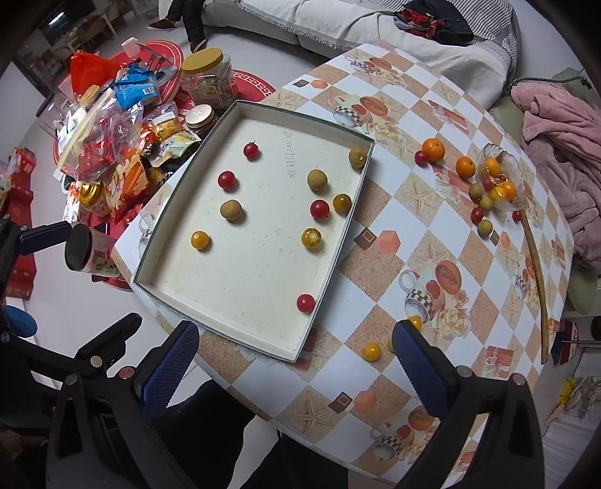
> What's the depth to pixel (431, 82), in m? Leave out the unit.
0.333
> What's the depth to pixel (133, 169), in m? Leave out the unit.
0.370
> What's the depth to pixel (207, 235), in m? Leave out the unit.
0.259
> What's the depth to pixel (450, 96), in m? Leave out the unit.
0.327
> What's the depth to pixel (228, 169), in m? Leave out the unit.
0.286
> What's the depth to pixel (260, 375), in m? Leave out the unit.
0.242
